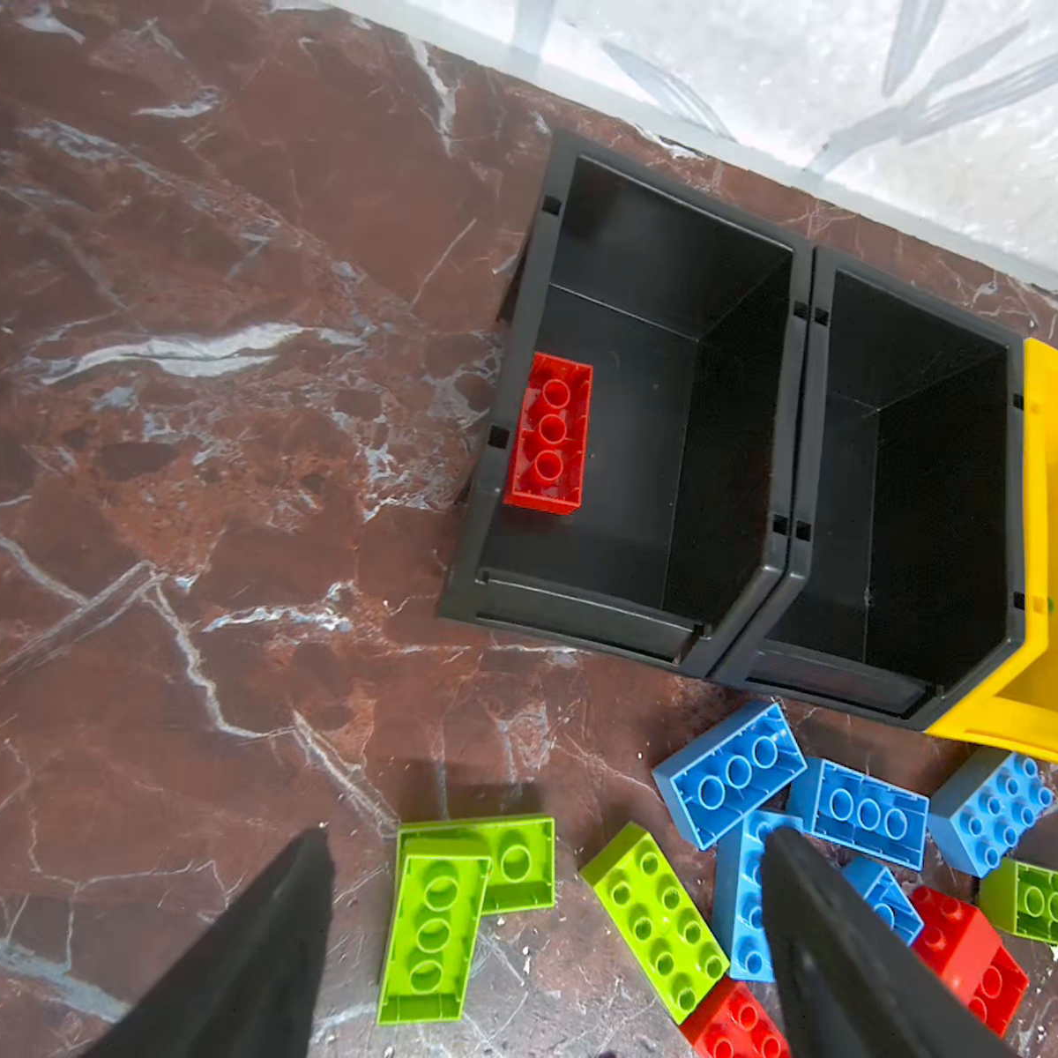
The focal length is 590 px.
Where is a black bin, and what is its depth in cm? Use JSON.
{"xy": [659, 288], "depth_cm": 29.5}
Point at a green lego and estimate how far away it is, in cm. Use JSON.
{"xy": [442, 868], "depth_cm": 22.1}
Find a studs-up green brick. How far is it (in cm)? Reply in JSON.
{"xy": [630, 875], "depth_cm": 24.8}
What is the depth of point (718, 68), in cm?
34.9
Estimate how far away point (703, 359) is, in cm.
31.5
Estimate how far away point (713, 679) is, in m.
0.26
